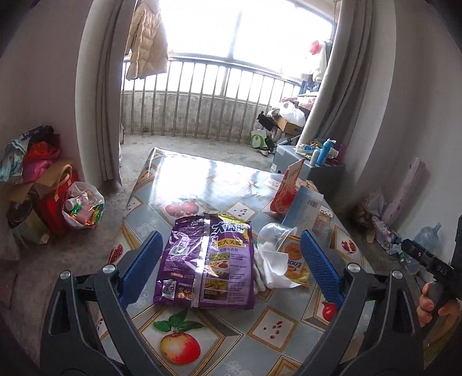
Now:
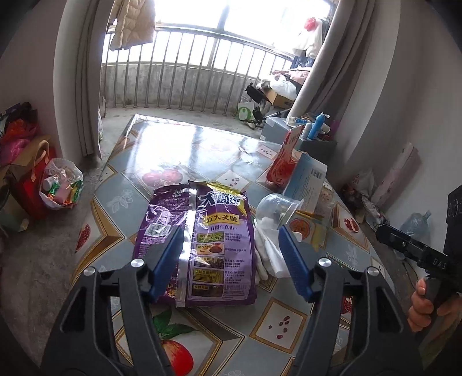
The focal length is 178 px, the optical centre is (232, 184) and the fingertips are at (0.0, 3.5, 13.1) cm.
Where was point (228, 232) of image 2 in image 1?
[233, 253]
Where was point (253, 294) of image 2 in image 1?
[252, 301]
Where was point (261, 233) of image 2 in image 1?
[261, 254]
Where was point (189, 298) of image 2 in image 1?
[202, 301]
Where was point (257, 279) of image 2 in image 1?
[256, 290]
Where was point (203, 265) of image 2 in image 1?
[213, 276]
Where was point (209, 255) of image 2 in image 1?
[218, 270]
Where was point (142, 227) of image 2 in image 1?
[166, 248]
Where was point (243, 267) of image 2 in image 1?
[243, 279]
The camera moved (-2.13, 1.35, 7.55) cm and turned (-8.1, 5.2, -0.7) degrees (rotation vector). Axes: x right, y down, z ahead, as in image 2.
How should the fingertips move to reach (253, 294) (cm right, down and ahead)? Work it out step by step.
Match in image 1: (252, 301)
Lens distortion: too large to triangulate
Depth by eye ≈ 19.9 cm
Right of the camera ≈ 2.7 cm
Down from the camera ≈ 14.4 cm
Offset = (right, down, depth) - fingertips = (2.7, 14.4, 19.9) - (0.0, 3.5, 13.1) = (2.7, 10.9, 6.8) cm
Would the fingertips close on that exact spot? no
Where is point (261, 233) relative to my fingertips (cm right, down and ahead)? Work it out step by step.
Match in image 1: (261, 254)
Lens distortion: too large to triangulate
Depth by eye ≈ 26.0 cm
Right of the camera ≈ 4.3 cm
Down from the camera ≈ 7.4 cm
Offset = (right, down, depth) - fingertips = (4.3, 7.4, 26.0) - (0.0, 3.5, 13.1) = (4.3, 3.9, 12.9) cm
Would the fingertips close on that exact spot? no
